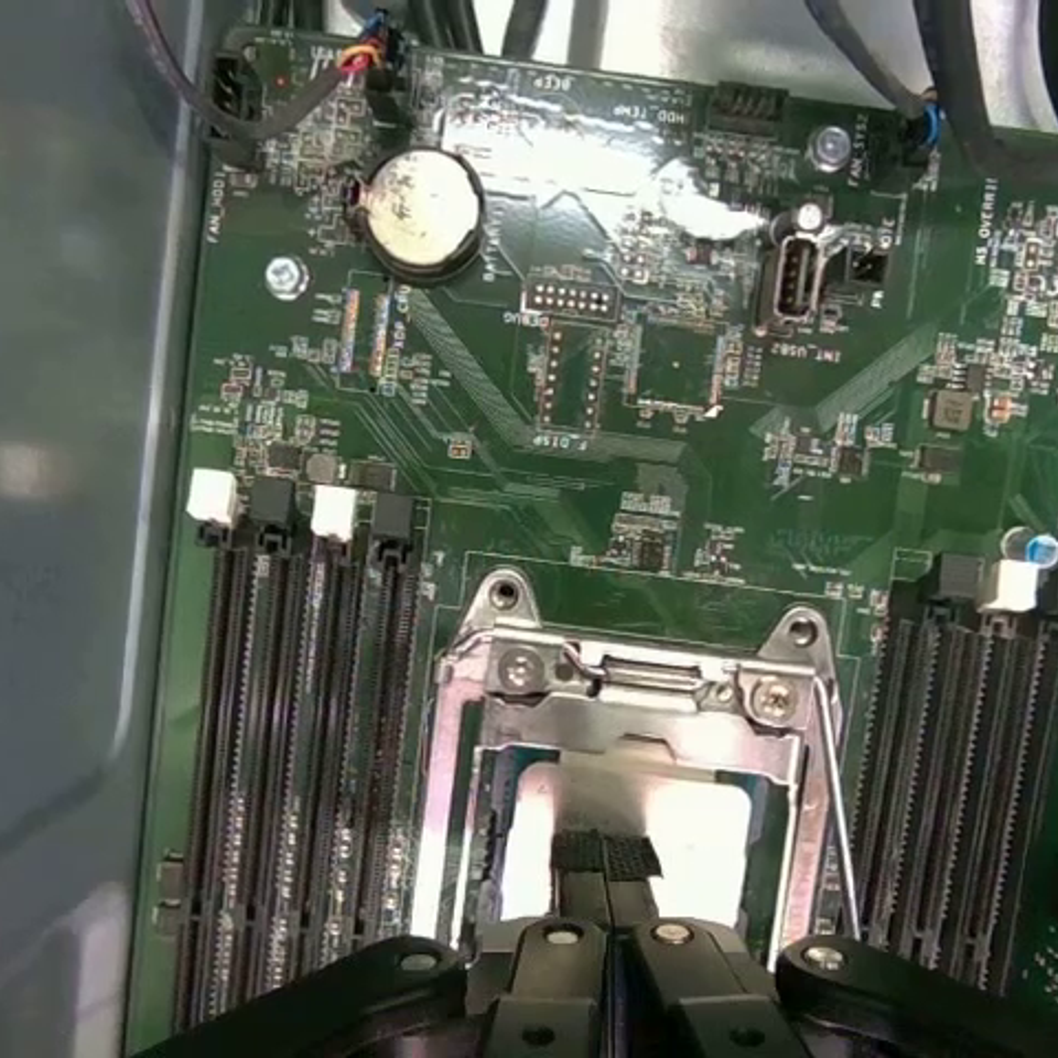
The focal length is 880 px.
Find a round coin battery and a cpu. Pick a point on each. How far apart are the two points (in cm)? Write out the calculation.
Round coin battery: pixel (419, 208), depth ≈ 15.4 cm
Cpu: pixel (706, 823), depth ≈ 15.9 cm
Offset in the image plane ≈ 12.2 cm
Depth offset = 15.9 − 15.4 = 0.5 cm
Total distance = √(offset in the image plane² + depth offset²) = √(12.2² + 0.5²) = 12.2 cm
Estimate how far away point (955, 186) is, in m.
0.160
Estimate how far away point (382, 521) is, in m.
0.145
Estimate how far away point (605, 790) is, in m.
0.160
